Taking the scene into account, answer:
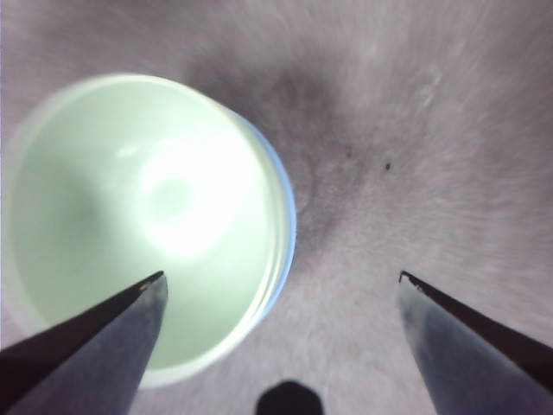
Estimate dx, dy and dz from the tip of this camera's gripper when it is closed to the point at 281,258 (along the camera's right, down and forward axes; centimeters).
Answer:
(-0.1, 0.0, 5.8)

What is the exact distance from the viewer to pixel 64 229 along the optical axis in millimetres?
218

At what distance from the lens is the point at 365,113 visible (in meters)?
0.236

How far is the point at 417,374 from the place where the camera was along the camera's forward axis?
0.229 meters

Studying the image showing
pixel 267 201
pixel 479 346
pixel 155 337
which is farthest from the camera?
pixel 267 201

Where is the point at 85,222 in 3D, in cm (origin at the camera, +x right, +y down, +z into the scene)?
(-11.6, 1.0, 23.0)

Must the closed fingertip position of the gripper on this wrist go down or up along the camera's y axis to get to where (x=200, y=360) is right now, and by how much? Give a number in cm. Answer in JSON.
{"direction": "down", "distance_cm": 4.4}

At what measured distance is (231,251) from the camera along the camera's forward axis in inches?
9.07

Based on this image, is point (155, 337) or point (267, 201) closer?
point (155, 337)

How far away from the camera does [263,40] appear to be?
25.4 cm

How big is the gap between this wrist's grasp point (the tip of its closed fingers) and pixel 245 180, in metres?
0.107

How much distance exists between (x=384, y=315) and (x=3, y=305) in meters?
0.292

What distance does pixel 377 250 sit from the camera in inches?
9.25

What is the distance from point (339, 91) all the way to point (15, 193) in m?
0.187

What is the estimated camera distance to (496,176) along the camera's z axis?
0.218 meters

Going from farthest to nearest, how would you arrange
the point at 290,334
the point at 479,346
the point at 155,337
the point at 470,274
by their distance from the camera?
the point at 290,334 → the point at 470,274 → the point at 155,337 → the point at 479,346

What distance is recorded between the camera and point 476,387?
91mm

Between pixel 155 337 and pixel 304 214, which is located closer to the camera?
pixel 155 337

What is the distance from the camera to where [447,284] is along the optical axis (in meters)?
0.225

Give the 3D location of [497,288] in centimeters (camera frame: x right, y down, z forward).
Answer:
(11.9, 4.6, 21.8)

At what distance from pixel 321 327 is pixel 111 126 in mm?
171

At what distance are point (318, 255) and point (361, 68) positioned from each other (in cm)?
11.7

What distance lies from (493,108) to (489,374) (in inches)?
6.90

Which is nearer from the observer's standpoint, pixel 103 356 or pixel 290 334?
pixel 103 356

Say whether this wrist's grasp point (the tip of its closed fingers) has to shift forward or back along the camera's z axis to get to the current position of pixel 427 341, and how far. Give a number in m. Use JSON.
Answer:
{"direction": "back", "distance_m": 0.021}

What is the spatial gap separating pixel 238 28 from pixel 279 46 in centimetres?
3.1

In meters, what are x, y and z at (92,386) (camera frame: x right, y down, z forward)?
(-0.043, 0.041, 0.088)
